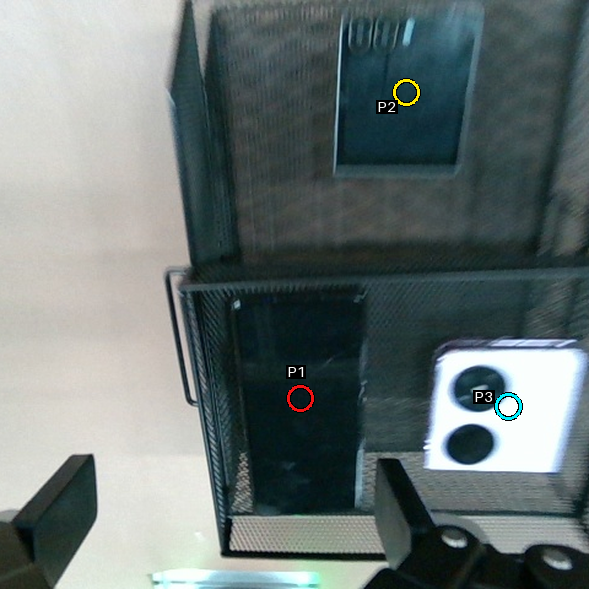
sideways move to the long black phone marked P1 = 1.1in right.
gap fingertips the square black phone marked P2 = 8.3in.
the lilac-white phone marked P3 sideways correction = 5.8in right.
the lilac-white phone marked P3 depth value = 10.7in.
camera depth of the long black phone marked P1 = 11.1in.
